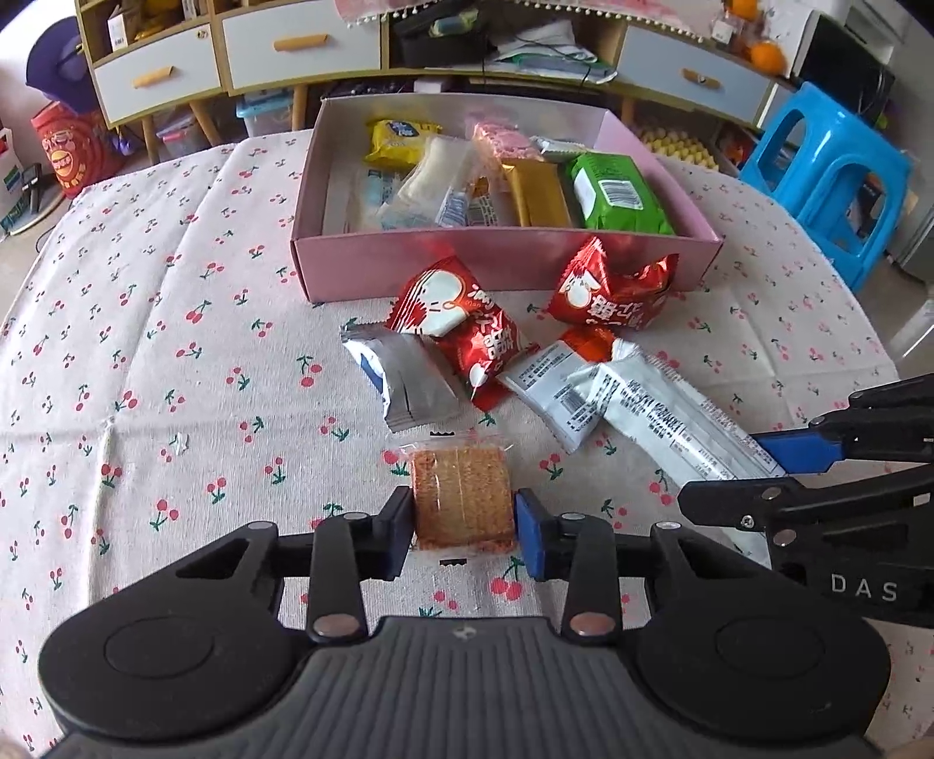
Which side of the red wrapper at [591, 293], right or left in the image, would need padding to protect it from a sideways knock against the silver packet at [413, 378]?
Left
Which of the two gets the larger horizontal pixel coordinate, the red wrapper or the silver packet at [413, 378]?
The red wrapper
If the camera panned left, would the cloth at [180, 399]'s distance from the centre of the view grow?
No
